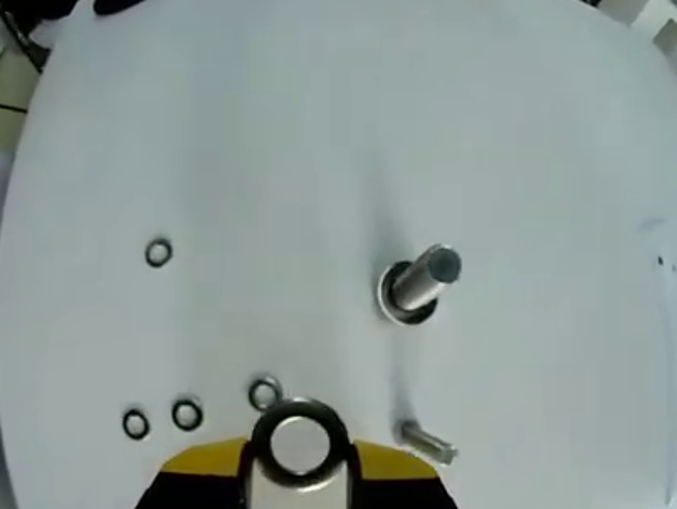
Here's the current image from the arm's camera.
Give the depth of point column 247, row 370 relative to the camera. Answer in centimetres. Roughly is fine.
18 cm.
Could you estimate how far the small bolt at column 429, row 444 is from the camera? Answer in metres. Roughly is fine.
0.14 m.
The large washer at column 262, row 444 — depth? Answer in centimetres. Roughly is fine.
11 cm.
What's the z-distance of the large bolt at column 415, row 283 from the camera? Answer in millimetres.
155 mm.
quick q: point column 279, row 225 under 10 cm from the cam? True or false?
False.
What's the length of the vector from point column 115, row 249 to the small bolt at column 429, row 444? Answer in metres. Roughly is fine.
0.21 m.
